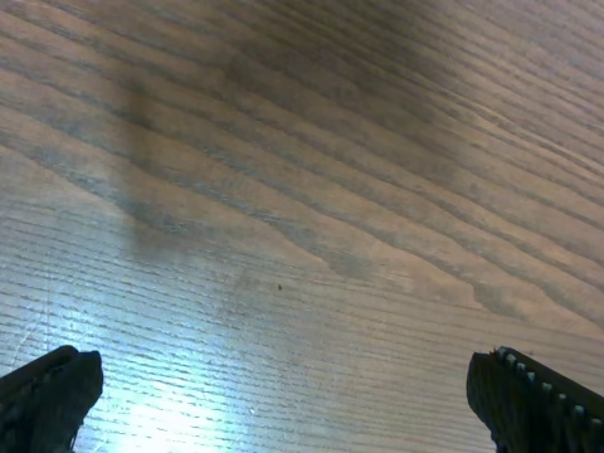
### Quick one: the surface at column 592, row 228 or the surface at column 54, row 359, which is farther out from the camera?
the surface at column 592, row 228

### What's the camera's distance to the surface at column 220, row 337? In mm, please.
~181mm

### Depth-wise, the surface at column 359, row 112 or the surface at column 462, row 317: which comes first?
the surface at column 359, row 112

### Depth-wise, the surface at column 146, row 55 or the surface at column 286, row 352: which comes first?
the surface at column 146, row 55

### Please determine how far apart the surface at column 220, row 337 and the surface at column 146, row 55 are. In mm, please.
~122mm

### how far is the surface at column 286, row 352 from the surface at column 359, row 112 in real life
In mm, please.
~115mm

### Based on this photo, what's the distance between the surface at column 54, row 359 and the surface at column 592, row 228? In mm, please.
~257mm

